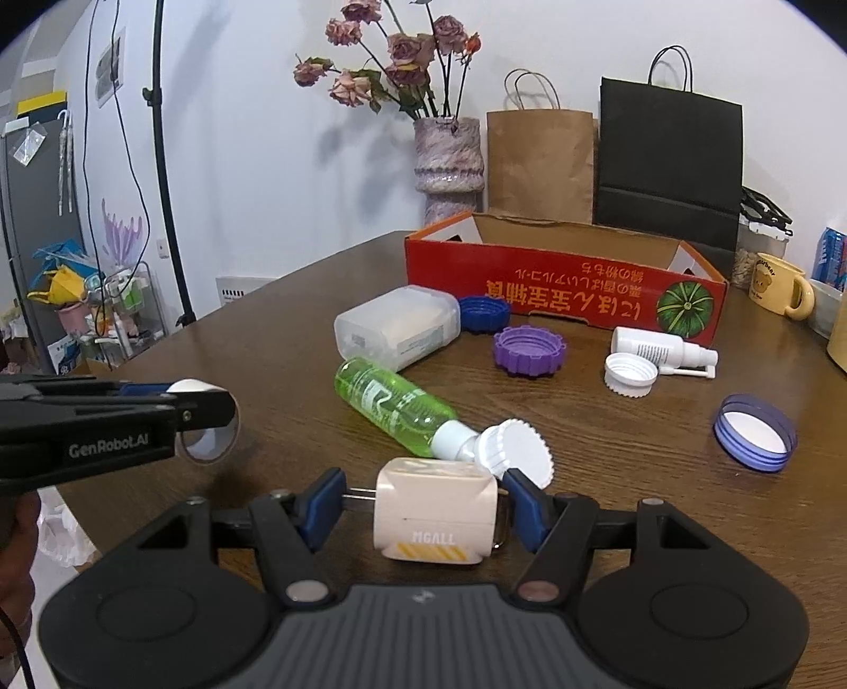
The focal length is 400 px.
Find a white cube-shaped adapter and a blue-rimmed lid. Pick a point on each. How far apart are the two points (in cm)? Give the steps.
White cube-shaped adapter: pixel (436, 508), depth ~ 12.2 cm
Blue-rimmed lid: pixel (751, 429), depth ~ 21.1 cm
Offset across the image ~ 23.2 cm
Depth offset = 21.1 - 12.2 = 8.9 cm
Total distance = sqrt(offset across the image**2 + depth offset**2) = sqrt(23.2**2 + 8.9**2) = 24.8 cm
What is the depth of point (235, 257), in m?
1.16
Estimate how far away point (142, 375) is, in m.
0.32
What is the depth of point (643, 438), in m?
0.22
